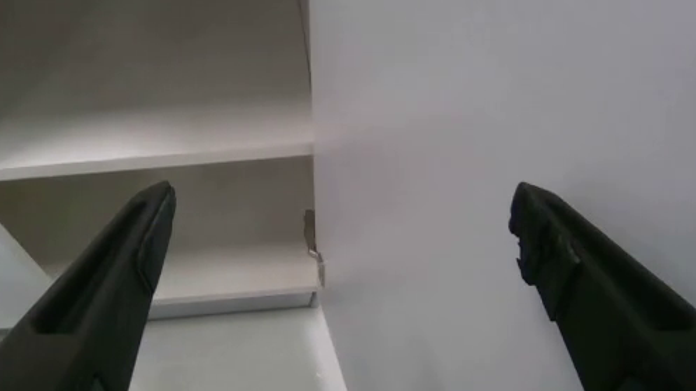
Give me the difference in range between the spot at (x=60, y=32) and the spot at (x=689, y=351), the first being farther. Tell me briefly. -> Depth difference is 46.6 centimeters.
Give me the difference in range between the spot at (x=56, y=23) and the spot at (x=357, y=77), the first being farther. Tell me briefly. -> Depth difference is 25.9 centimeters.
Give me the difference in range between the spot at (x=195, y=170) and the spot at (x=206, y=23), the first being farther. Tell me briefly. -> Depth difference is 18.6 centimeters.
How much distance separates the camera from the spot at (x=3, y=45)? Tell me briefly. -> The spot at (x=3, y=45) sits about 52.4 centimeters away.
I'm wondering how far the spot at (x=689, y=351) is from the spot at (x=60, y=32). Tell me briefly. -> My estimate is 65.7 centimeters.
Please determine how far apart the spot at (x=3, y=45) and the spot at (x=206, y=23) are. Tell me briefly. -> Roughly 24.8 centimeters.
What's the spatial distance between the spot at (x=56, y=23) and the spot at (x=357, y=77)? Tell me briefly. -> Best guess: 47.6 centimeters.
